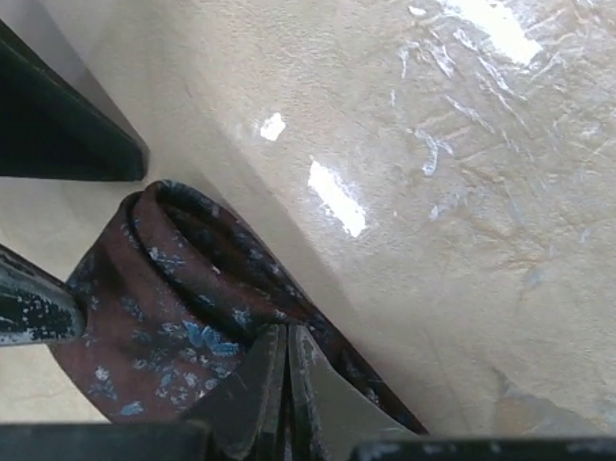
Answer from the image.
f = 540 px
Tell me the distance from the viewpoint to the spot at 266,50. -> About 6.5 in.
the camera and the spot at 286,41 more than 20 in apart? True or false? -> False.
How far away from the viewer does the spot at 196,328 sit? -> About 5.6 in.
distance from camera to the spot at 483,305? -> About 5.7 in.
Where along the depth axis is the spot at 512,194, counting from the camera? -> About 5.5 in.
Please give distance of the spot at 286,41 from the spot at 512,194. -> About 3.1 in.
